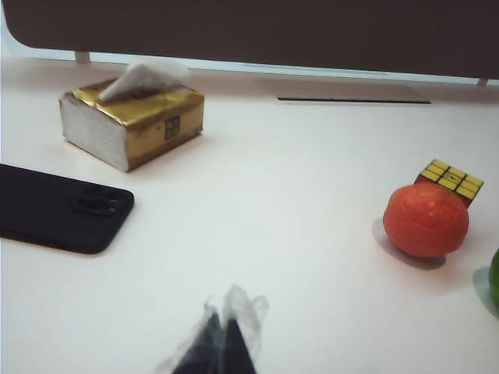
- Is there more horizontal room between the apple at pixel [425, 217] and the left edge of the photo than between it and the right edge?
- yes
- Turn the photo upside down with a half-turn. Is the black phone then to the right or left of the apple?
- right
- Could a small rightward step, from the camera's view, help line the gripper up with the black phone?
- no
- Is it true that the gold tissue box at pixel [125, 130] is anywhere but the left half of the image?
- no
- Does dragging the gold tissue box at pixel [125, 130] leftward take it away from the middle of the image?
- yes
